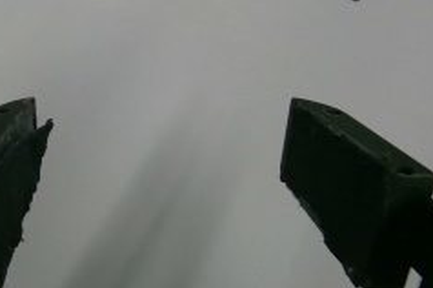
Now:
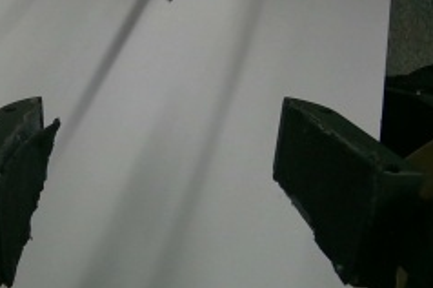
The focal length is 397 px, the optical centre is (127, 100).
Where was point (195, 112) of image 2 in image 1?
[278, 79]
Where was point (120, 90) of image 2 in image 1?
[204, 48]
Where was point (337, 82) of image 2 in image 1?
[426, 73]
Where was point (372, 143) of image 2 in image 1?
on the gripper
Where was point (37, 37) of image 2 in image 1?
out of view
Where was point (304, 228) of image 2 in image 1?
hidden
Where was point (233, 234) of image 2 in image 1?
hidden
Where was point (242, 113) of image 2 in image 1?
[326, 88]
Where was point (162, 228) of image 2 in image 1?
[239, 185]
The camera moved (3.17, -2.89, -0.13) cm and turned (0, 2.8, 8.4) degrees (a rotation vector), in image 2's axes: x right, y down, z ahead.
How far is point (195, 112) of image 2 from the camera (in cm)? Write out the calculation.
Match in image 1: (278, 79)
Lens distortion: small
Without the rotation = (278, 79) rotated by (0, -2.8, -8.4) degrees = (252, 59)
Shift in x = 252 - 195 = 57 px
Pixels from centre = 252 - 127 = 125 px
Depth = (focal length × move right - pixels from centre × move ahead) / shift = (397 × 3.17 - 125 × (-0.13)) / 57 = (1258.49 - (-16.25)) / 57 = 1274.74 / 57 = 22.4 cm
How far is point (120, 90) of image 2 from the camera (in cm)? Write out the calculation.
Match in image 1: (204, 48)
Lens distortion: small
Without the rotation = (204, 48) rotated by (0, -2.8, -8.4) degrees = (176, 39)
Shift in x = 176 - 120 = 56 px
Pixels from centre = 176 - 127 = 49 px
Depth = (focal length × move right - pixels from centre × move ahead) / shift = (397 × 3.17 - 49 × (-0.13)) / 56 = (1258.49 - (-6.37)) / 56 = 1264.86 / 56 = 22.6 cm
